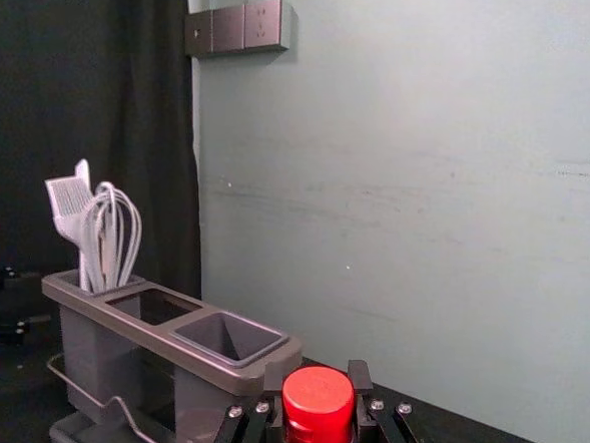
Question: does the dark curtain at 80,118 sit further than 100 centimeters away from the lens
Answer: No

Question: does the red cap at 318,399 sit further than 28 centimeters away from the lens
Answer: No

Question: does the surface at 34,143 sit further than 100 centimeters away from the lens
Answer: No

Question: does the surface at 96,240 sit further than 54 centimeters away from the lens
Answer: No

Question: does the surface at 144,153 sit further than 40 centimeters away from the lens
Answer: Yes

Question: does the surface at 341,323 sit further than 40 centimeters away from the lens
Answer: Yes

